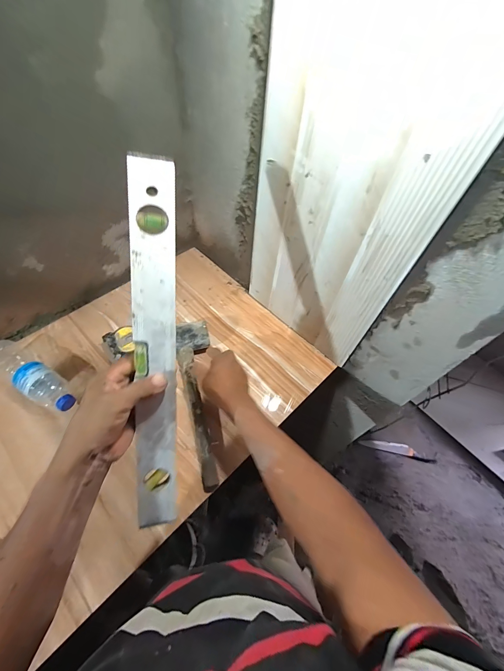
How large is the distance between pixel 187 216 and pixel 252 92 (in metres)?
0.419

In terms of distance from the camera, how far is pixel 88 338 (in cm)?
70.0

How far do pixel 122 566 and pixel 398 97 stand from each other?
754mm

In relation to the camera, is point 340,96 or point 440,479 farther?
point 440,479

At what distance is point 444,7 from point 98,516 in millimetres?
799

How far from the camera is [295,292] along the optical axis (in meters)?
0.659

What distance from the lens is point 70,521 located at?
12.33 inches

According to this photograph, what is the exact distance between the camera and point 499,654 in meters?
1.188

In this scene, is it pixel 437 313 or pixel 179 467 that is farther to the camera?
pixel 179 467

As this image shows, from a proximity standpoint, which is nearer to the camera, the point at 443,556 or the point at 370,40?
the point at 370,40

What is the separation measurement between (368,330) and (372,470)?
49.08 inches

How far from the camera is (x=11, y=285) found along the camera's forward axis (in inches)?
26.17

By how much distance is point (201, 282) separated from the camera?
0.831 meters

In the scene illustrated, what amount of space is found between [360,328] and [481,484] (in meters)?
1.578

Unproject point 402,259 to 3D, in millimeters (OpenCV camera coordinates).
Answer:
(219, -111, 431)

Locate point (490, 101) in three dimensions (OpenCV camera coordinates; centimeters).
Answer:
(22.3, -21.9, 27.7)

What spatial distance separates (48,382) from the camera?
0.590 metres

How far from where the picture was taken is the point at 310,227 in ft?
1.704

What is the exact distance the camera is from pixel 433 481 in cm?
151.1

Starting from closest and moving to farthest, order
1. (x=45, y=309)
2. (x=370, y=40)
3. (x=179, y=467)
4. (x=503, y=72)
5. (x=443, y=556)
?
(x=503, y=72) → (x=370, y=40) → (x=179, y=467) → (x=45, y=309) → (x=443, y=556)

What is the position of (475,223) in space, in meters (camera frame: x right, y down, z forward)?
(0.264, -0.133, 0.349)

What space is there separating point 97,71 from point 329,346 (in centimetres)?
67.6

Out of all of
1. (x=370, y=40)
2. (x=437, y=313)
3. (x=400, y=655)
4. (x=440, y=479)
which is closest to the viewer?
(x=400, y=655)
